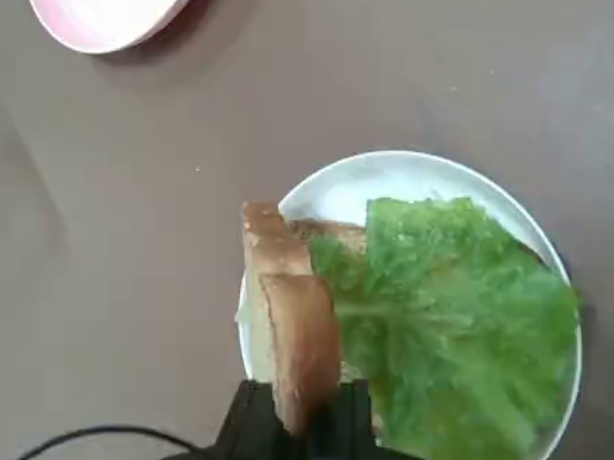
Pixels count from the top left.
**Question:** What depth would a depth sensor at the camera report for the spot at pixel x=57, y=171? Tell me briefly.
**Answer:** 44.8cm, roughly.

**Question:** Could you estimate how far the spot at pixel x=161, y=28 is from the camera? Tell me briefly.
**Answer:** 38.4cm or so.

**Question:** distance camera the spot at pixel x=72, y=443
Tell me briefly.
**Answer:** Estimated at 44.1cm.

